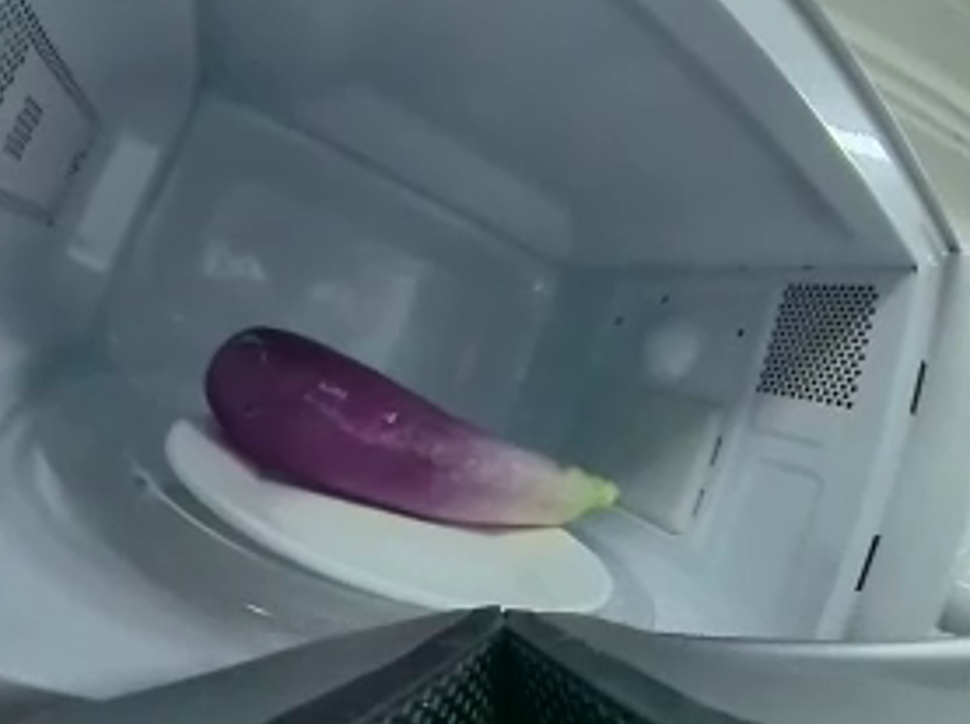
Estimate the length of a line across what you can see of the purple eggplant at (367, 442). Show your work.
Actual size ≈ 12.4 cm
Opposite edges: (212, 367), (540, 527)
Size in pixels = √((540 − 212)² + (527 − 367)²) = 365 px
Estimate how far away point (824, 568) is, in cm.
17.9
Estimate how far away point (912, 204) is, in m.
0.176
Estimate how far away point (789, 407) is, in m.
0.215
